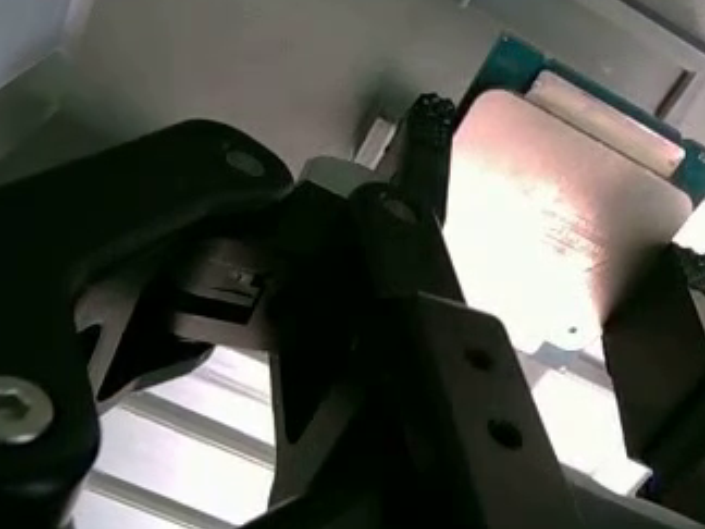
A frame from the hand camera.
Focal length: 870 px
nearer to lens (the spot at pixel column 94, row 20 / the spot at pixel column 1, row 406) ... The spot at pixel column 1, row 406.
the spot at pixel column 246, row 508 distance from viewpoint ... 29 centimetres.
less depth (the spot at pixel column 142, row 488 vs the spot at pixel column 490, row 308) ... The spot at pixel column 490, row 308.
